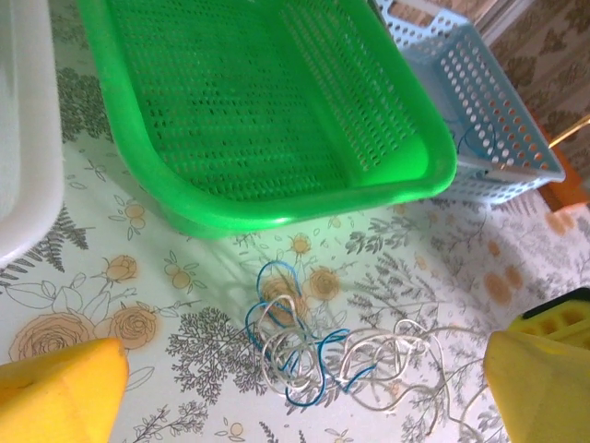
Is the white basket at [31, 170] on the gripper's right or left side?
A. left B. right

A

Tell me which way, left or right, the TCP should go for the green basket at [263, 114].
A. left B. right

A

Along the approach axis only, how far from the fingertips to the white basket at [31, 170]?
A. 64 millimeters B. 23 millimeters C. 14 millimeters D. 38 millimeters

A

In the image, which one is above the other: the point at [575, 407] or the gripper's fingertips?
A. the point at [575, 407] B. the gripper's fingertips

B

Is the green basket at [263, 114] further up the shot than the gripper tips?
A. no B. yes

B

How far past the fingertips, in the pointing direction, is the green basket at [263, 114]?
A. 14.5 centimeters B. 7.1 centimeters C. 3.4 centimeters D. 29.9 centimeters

D

